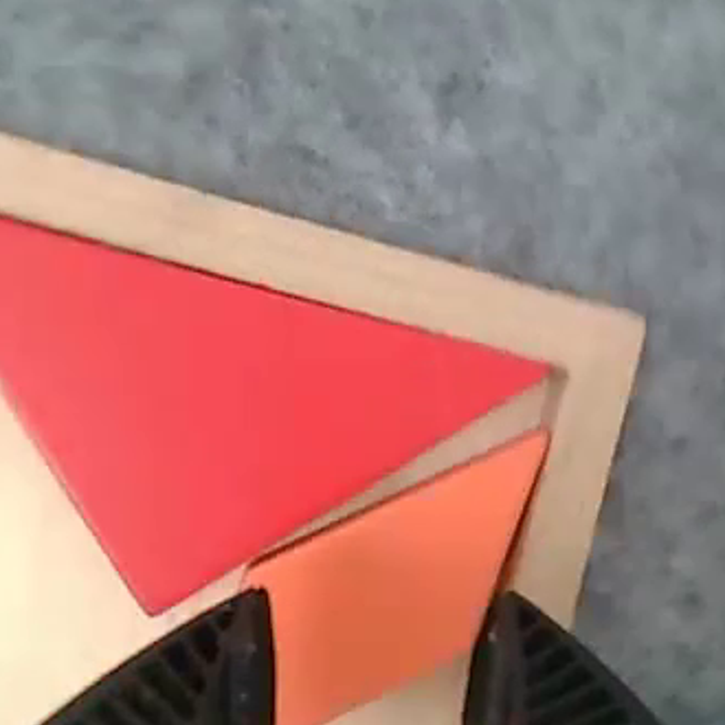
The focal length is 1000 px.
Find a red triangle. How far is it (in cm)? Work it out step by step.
Position in the image: (205, 411)
Edges: (132, 591), (216, 277)
Size in the image = √((216 - 132)² + (591 - 277)²) = 325 px
Real size ≈ 4.7 cm
Depth = focal length × real size / size in the image = 1000 × 4.7 / 325 = 14.5 cm
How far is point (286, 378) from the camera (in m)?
0.147
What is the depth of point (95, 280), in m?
0.144
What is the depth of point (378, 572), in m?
0.147
